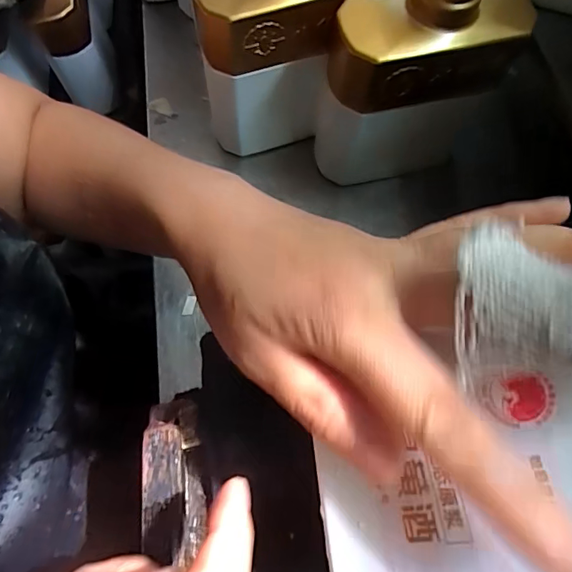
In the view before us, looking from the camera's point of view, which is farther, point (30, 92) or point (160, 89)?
point (160, 89)

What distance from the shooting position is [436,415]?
4.72 inches

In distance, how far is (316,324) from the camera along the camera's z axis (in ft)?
0.46

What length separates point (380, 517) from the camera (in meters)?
0.15

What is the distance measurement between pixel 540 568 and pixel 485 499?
16mm

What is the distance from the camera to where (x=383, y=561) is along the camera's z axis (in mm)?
146

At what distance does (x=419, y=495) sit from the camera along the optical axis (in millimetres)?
145

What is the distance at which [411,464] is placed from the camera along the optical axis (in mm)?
147

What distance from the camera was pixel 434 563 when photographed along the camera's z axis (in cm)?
13.8

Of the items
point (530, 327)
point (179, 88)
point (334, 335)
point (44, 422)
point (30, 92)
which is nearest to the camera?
point (530, 327)

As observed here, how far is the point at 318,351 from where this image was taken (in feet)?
0.47

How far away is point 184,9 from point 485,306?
1.394ft

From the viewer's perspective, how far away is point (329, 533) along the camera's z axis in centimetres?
15.6

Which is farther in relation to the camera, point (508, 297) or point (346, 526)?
point (346, 526)

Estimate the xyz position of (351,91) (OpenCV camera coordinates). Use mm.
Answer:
(38, -114, 260)

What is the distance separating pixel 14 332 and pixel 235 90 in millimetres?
191

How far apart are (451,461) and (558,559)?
0.088ft

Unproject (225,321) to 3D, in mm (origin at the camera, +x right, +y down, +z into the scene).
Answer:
(-21, 11, 165)

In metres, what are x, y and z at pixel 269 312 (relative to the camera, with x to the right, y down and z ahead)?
(-0.005, 0.007, 0.150)

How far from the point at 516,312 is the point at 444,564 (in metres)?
0.07

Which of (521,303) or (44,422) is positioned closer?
(521,303)

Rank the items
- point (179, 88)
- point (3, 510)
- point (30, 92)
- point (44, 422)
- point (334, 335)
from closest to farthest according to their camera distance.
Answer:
point (334, 335), point (3, 510), point (44, 422), point (30, 92), point (179, 88)

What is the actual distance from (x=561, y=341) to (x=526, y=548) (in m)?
0.05
